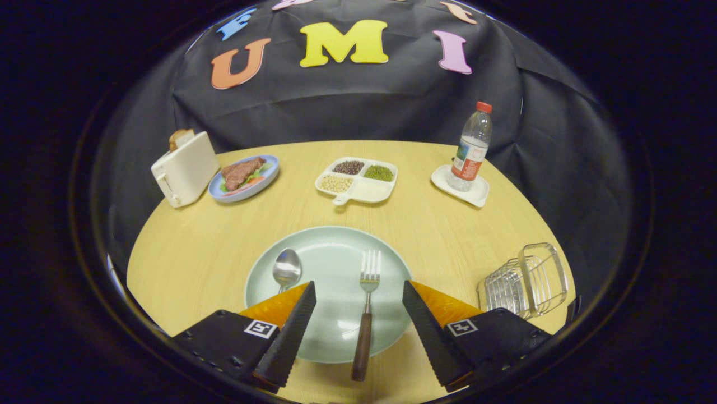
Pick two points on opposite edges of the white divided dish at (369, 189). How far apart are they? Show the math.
Actual size: about 17.0 cm
Edge pixels: (317, 178), (394, 187)
Apparent size = sqrt((394 - 317)^2 + (187 - 178)^2) = 78 px
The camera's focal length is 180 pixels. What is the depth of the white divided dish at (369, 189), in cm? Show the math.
Distance = focal length * actual size / apparent size = 180 * 17.0 / 78 = 39.2 cm
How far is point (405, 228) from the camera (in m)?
0.293
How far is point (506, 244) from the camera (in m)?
0.247
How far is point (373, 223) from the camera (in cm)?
30.4
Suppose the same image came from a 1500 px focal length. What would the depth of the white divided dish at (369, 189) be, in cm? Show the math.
Distance = focal length * actual size / apparent size = 1500 * 17.0 / 78 = 326.9 cm
